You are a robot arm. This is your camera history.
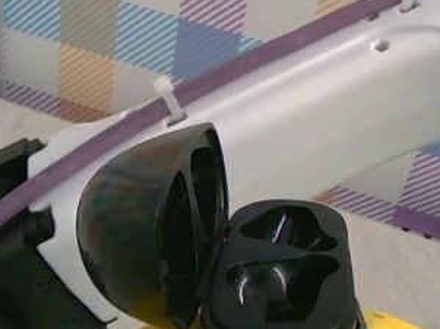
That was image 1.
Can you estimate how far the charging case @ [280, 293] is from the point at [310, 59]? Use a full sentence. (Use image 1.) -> The Euclidean distance from the point at [310, 59] to the charging case @ [280, 293] measures 13.7 cm.
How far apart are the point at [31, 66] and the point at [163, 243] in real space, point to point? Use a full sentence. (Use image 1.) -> The point at [163, 243] lies at a distance from the point at [31, 66] of about 87.3 cm.
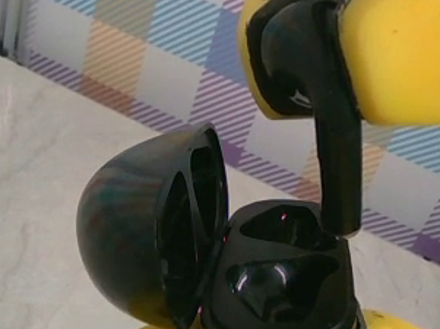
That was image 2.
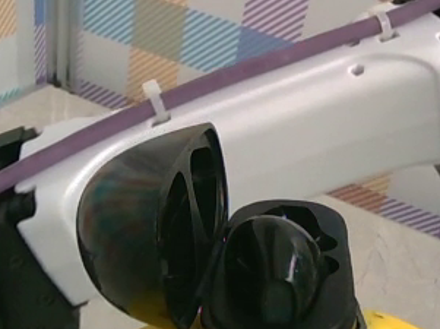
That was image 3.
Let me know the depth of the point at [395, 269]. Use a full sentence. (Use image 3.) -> From the lens, the point at [395, 269] is about 65.9 cm away.
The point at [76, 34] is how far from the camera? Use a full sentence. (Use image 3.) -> From where the picture was taken, the point at [76, 34] is about 93.9 cm away.
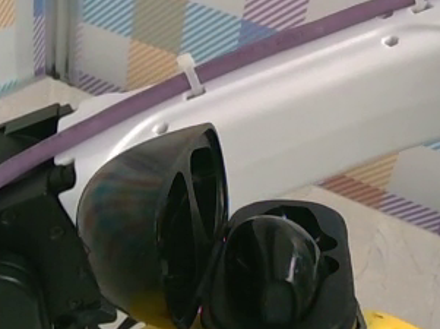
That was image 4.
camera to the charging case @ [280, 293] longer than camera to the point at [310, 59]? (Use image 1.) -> nope
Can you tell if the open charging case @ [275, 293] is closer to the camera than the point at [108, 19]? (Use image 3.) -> yep
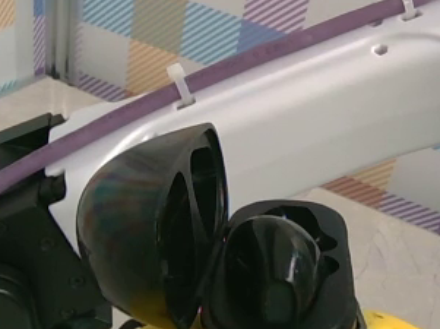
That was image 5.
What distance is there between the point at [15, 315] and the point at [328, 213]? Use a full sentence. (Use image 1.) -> The distance separating the point at [15, 315] and the point at [328, 213] is roughly 14.6 cm.
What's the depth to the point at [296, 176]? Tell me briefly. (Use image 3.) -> The point at [296, 176] sits 22.7 cm from the camera.
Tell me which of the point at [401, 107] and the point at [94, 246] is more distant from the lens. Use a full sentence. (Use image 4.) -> Between the point at [401, 107] and the point at [94, 246], the greater distance from the camera belongs to the point at [401, 107].
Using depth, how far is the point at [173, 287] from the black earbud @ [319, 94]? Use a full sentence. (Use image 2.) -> The 3D distance between the point at [173, 287] and the black earbud @ [319, 94] comes to 3.0 cm.
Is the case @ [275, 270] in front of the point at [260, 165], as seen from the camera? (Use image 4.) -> yep
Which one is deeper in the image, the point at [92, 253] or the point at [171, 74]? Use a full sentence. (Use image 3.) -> Of the point at [171, 74] and the point at [92, 253], the more distant from the viewpoint is the point at [171, 74].
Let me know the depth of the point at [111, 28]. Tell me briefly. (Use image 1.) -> The point at [111, 28] sits 80.7 cm from the camera.
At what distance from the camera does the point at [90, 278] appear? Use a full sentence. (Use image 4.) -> The point at [90, 278] lies at roughly 22.9 cm from the camera.
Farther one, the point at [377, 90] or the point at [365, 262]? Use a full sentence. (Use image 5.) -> Between the point at [377, 90] and the point at [365, 262], the more distant from the lens is the point at [365, 262].
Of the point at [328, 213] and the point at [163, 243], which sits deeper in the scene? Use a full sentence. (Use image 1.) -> Of the point at [328, 213] and the point at [163, 243], the camera is farther from the point at [328, 213].
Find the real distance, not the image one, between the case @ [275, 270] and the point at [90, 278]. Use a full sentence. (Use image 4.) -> The real-world distance between the case @ [275, 270] and the point at [90, 278] is approximately 17.3 cm.
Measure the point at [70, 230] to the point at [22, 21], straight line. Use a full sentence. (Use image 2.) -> In the real scene, the point at [70, 230] and the point at [22, 21] are separated by 40.9 cm, point to point.
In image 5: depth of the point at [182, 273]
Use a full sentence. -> Along the camera's viewing axis, the point at [182, 273] is 7.5 cm out.
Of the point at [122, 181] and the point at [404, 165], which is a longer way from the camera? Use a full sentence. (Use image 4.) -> Between the point at [122, 181] and the point at [404, 165], the object deeper in the scene is the point at [404, 165].
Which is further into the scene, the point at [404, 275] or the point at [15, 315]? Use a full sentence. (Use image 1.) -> Comparing the point at [15, 315] and the point at [404, 275], the more distant object is the point at [404, 275].
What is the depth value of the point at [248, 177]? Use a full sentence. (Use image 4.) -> The range from the camera to the point at [248, 177] is 22.6 cm.
